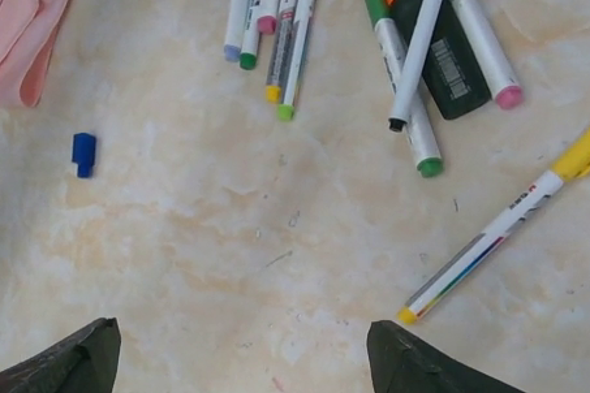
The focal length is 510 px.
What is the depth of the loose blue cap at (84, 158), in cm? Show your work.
Physical size ≈ 3.3 cm
Edge pixels: (84, 133), (84, 177)
Apparent size = 177 − 133 = 44 px
Distance from the camera = focal length × physical size ÷ apparent size = 510 × 3.3 ÷ 44 = 38.2 cm
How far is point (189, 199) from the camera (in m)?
0.345
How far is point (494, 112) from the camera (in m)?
0.258
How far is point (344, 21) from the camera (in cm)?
30.3
